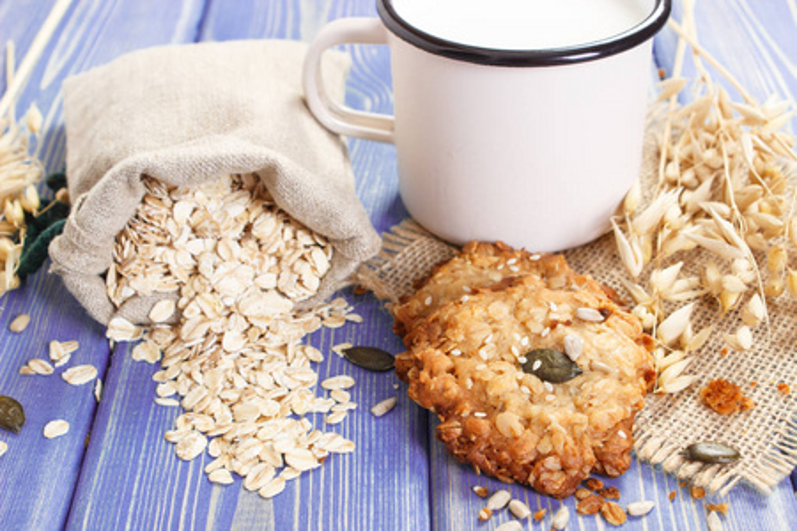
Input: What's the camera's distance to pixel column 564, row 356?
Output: Close to 37.0 centimeters.
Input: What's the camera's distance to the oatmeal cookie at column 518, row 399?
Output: Close to 36.3 centimeters.
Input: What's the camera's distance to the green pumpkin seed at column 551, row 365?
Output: Close to 36.7 centimeters.
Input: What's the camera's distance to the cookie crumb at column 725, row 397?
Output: Close to 37.9 centimeters.
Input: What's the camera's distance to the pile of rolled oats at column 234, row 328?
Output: Close to 40.4 centimeters.
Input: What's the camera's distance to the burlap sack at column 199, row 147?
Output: Close to 39.3 centimeters.
